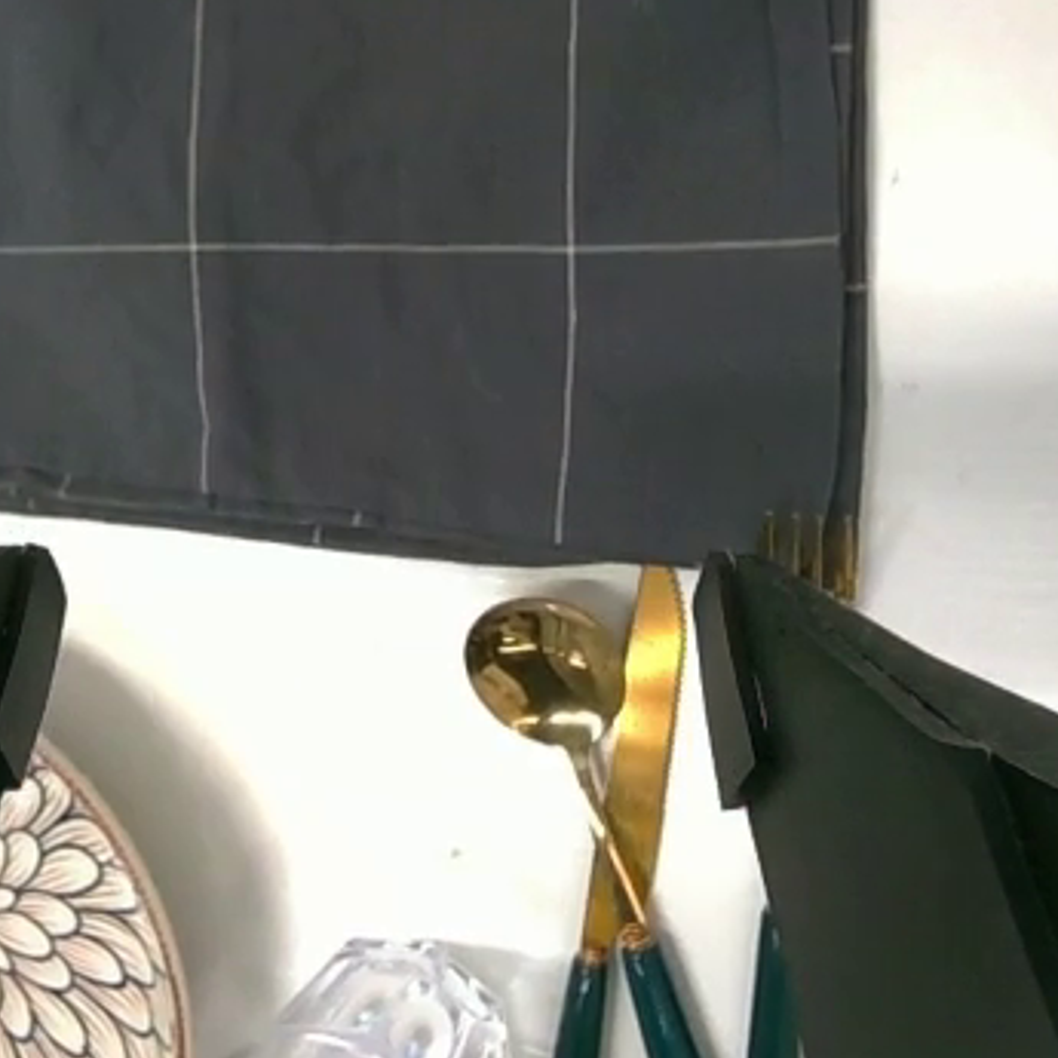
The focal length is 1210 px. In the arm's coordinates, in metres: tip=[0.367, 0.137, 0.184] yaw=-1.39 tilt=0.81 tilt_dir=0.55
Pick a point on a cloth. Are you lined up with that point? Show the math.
Cloth: pixel (280, 118)
Spot straight below the gripper: (627, 425)
Gap right in the picture: about -0.091 m
Gap up in the picture: about 0.076 m
Picture right, in the arm's axes = (cos(yaw), sin(yaw)) = (cos(-1.39), sin(-1.39)) = (0.180, -0.984)
Picture up, in the arm's axes = (-sin(yaw), cos(yaw)) = (0.984, 0.180)
Move = gap right * picture right + gap up * picture up = -0.091 * (0.180, -0.984) + 0.076 * (0.984, 0.180) = (0.058, 0.103) m
New position = tip + move = (0.367, 0.137) + (0.058, 0.103) = (0.425, 0.240) m
Length of the move = sqrt(0.058^2 + 0.103^2) = 0.118 m
Lined up (within 0.02 m)? 0.118 >= 0.02, so no
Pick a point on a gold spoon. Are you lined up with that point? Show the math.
Gold spoon: pixel (547, 670)
Spot straight below the gripper: (627, 425)
Gap right in the picture: about -0.019 m
Gap up in the picture: about -0.066 m
Picture right, in the arm's axes = (cos(yaw), sin(yaw)) = (cos(-1.39), sin(-1.39)) = (0.180, -0.984)
Picture up, in the arm's axes = (-sin(yaw), cos(yaw)) = (0.984, 0.180)
Move = gap right * picture right + gap up * picture up = -0.019 * (0.180, -0.984) + (-0.066) * (0.984, 0.180) = (-0.068, 0.007) m
New position = tip + move = (0.367, 0.137) + (-0.068, 0.007) = (0.299, 0.144) m
Length of the move = sqrt((-0.068)^2 + 0.007^2) = 0.068 m
Lined up (within 0.02 m)? 0.068 >= 0.02, so no
